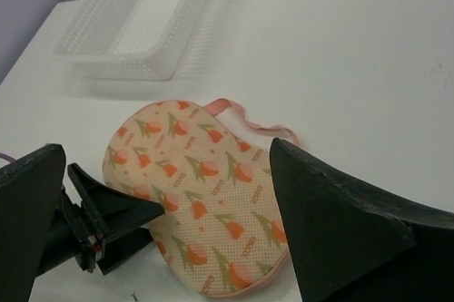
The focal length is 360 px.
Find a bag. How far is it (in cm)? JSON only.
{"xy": [218, 235], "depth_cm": 39.2}
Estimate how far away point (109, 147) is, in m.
0.539
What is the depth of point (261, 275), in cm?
35.4
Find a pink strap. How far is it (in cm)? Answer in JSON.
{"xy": [220, 104], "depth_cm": 55.1}
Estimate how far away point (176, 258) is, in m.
0.402
